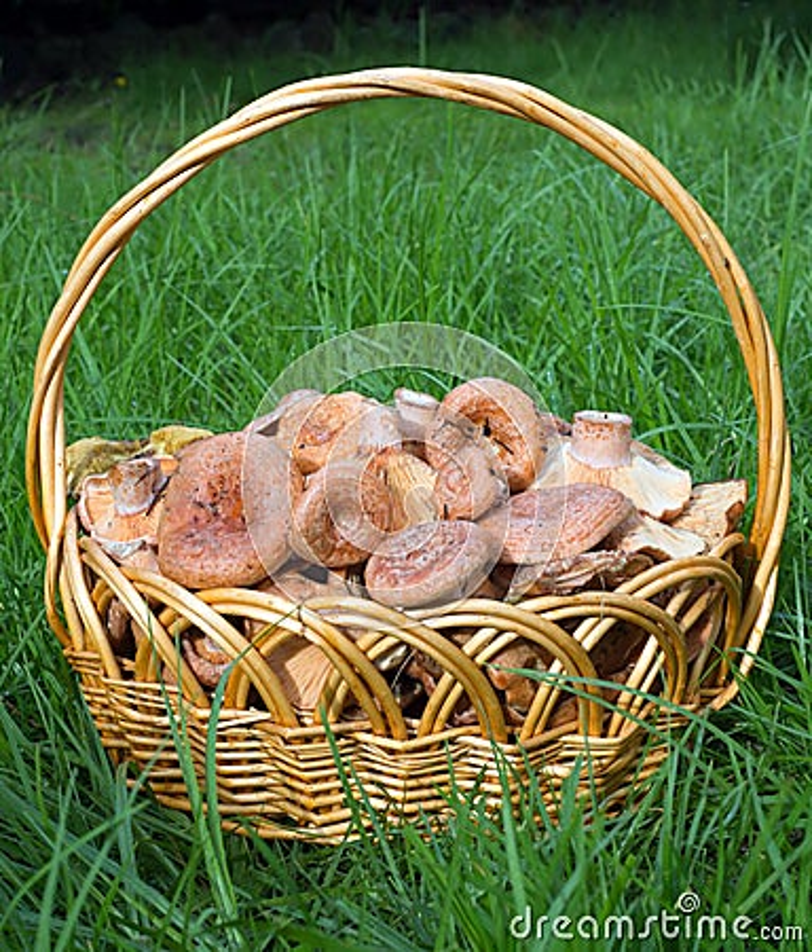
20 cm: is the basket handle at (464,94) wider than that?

Yep

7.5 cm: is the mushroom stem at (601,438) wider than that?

Nope

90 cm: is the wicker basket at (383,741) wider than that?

Nope

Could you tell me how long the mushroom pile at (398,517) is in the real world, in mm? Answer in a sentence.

The real-world length of the mushroom pile at (398,517) comes to approximately 348 mm.

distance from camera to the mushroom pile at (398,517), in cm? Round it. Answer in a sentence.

The mushroom pile at (398,517) is at a depth of 100 cm.

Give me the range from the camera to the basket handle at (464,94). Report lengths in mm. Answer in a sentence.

The camera is separated from the basket handle at (464,94) by 949 mm.

